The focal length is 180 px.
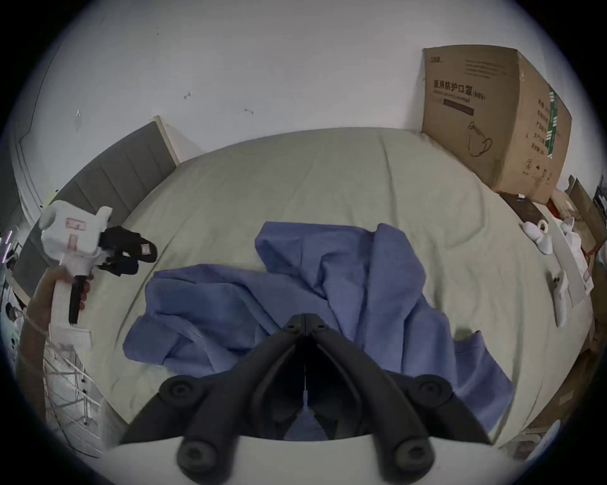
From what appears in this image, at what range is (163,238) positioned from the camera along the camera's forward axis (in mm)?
380

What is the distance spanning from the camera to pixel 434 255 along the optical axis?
23.6cm

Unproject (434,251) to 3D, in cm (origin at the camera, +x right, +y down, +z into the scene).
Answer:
(21.2, 1.4, 24.0)

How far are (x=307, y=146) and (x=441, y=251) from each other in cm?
57.7

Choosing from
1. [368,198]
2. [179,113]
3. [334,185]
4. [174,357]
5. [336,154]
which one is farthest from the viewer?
[179,113]

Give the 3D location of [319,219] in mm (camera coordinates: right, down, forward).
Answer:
(29, -44, 330)

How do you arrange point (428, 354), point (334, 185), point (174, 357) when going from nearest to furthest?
point (428, 354) < point (174, 357) < point (334, 185)

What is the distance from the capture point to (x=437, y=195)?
13.09 inches

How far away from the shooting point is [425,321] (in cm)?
16.7

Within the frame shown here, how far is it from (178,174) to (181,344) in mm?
877

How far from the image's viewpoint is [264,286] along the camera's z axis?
0.218 meters

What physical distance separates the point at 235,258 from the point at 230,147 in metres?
0.792

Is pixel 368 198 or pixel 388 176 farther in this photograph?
pixel 388 176

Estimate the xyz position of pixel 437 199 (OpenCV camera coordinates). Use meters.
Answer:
(0.302, -0.098, 0.324)

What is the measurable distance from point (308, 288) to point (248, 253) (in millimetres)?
136

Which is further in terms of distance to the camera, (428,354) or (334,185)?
(334,185)

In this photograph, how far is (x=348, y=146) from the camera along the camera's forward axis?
57.0 centimetres

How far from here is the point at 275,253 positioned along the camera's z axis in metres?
0.274

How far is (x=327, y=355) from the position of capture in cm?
7.0

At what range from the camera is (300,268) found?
23.7cm

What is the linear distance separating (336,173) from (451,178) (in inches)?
13.46

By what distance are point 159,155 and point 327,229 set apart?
1.123 meters

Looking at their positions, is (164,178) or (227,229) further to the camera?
(164,178)
